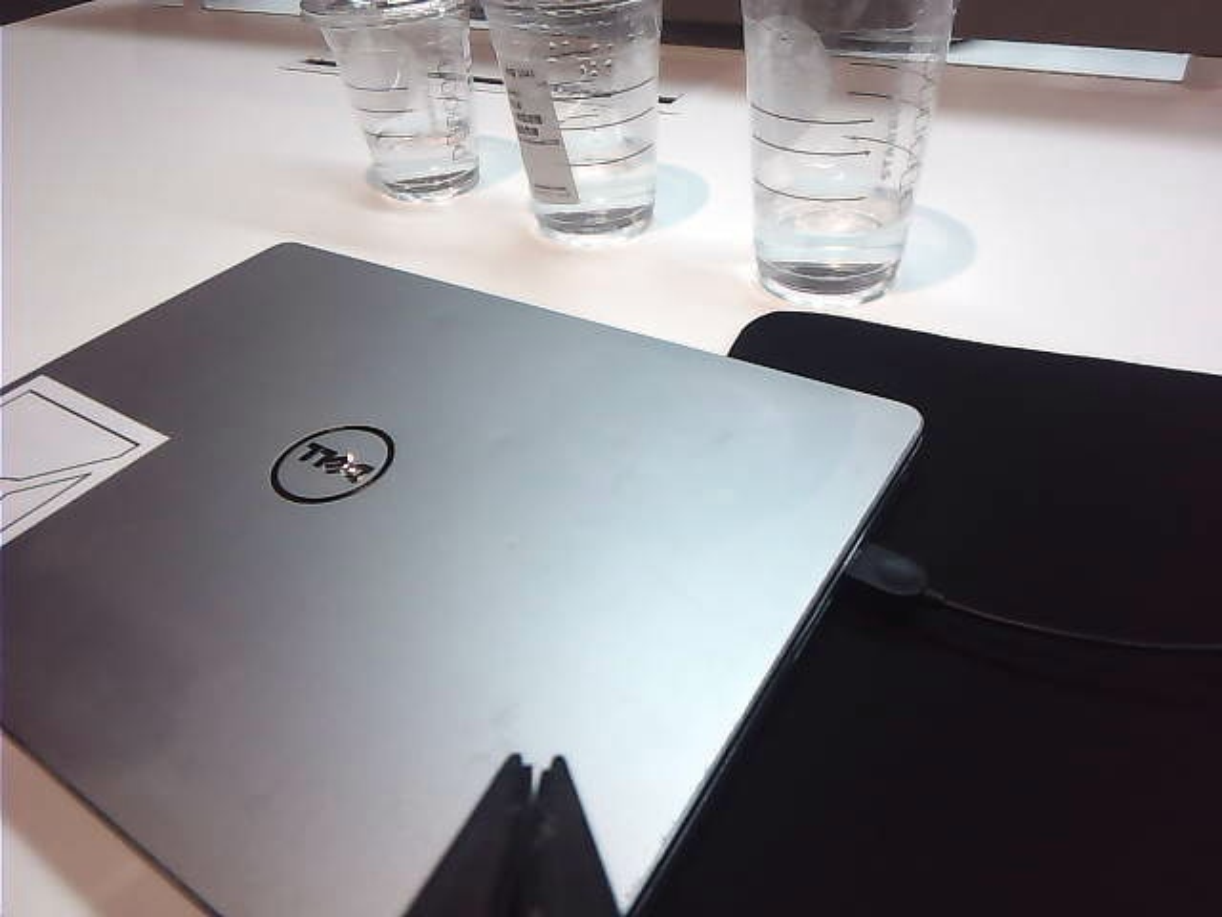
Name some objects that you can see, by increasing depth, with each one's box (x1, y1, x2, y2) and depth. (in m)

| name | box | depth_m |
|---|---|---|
| black mouse pad | [649, 313, 1222, 917] | 0.209 |
| black usb cable | [846, 544, 1222, 653] | 0.240 |
| silver Dell laptop | [0, 245, 920, 917] | 0.258 |
| clear plastic cup | [743, 0, 957, 304] | 0.322 |
| clear plastic cup | [483, 0, 661, 243] | 0.391 |
| clear plastic cup | [302, 0, 479, 201] | 0.455 |

